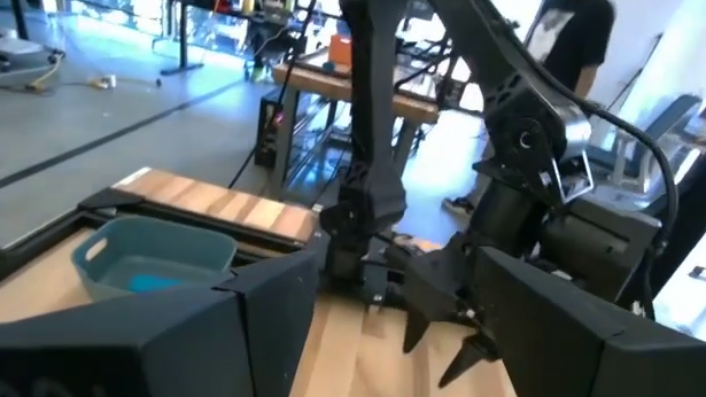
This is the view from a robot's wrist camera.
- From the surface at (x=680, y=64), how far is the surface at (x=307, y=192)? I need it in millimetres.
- 3050 millimetres
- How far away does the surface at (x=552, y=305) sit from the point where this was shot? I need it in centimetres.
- 6.9 centimetres
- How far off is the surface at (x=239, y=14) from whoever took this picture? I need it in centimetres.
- 374.7 centimetres
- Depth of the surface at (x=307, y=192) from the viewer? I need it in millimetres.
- 2255 millimetres
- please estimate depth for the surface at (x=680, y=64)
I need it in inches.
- 110.9 inches
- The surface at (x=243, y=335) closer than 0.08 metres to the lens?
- Yep
